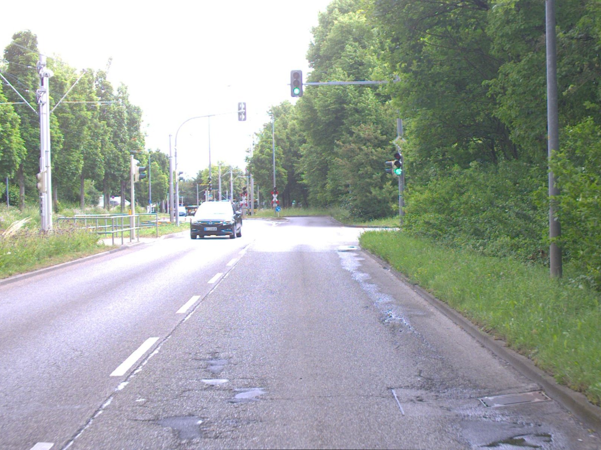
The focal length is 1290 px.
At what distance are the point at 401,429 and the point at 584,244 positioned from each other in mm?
9272

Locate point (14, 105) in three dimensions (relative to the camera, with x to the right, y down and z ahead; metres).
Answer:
(-14.24, -5.93, 64.17)

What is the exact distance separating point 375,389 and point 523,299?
500cm

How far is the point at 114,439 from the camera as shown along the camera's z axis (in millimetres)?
8302

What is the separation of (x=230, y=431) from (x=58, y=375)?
319cm

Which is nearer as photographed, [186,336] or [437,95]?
[186,336]

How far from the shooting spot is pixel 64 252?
29.6 m

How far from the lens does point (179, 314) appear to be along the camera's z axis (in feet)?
56.2

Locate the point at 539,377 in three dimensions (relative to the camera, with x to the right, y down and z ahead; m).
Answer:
(2.01, 1.27, 10.78)

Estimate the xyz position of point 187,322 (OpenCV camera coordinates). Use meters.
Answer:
(-1.40, 1.20, 15.98)

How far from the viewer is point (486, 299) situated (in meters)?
15.6

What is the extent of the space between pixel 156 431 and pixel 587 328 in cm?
514

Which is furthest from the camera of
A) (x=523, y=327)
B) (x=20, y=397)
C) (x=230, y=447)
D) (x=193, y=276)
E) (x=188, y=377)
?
(x=193, y=276)

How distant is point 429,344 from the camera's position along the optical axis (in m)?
13.8

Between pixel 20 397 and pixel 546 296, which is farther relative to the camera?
pixel 546 296

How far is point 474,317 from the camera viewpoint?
15.3 meters

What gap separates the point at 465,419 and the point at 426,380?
203 cm

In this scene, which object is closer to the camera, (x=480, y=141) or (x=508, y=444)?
(x=508, y=444)

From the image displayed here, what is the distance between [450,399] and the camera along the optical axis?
10119mm

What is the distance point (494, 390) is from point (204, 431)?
115 inches

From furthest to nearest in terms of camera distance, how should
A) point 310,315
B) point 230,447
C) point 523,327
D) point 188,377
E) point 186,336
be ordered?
point 310,315 > point 186,336 > point 523,327 > point 188,377 > point 230,447

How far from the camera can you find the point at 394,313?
57.6 ft

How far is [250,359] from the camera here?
1256 cm
